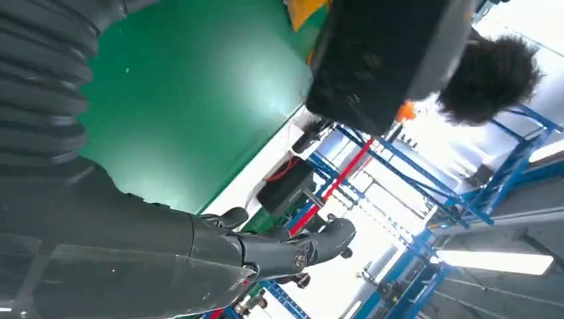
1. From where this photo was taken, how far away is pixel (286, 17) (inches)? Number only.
22.4
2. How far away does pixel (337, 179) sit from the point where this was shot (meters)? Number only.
2.463
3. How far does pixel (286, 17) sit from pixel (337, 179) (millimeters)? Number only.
1999
